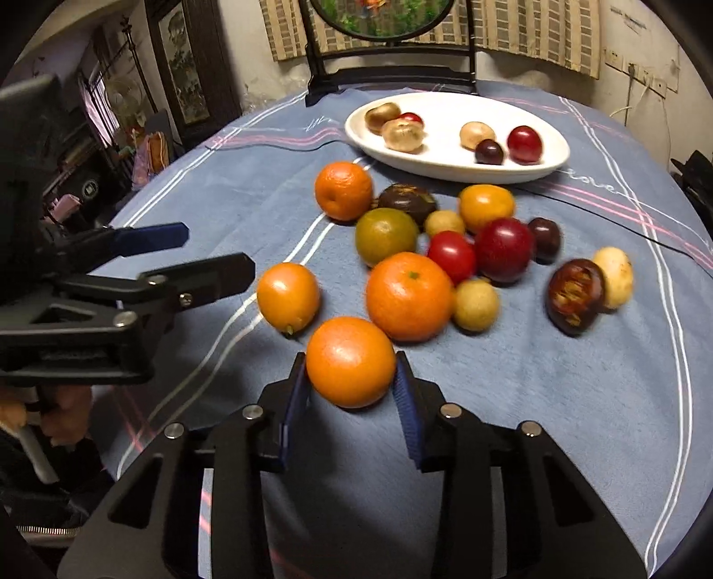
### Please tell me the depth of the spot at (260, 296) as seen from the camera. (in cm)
14.2 cm, roughly.

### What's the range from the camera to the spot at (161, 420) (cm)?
It's about 11.5 cm away.

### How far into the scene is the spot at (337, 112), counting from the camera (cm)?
Depth: 37.9 cm.

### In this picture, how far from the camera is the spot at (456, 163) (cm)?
Somewhere near 17.8 cm.

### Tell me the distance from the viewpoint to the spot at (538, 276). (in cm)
14.7 cm from the camera.

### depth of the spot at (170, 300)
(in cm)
Looks like 7.7 cm.

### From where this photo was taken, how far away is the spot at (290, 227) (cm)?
21.2 cm, roughly.

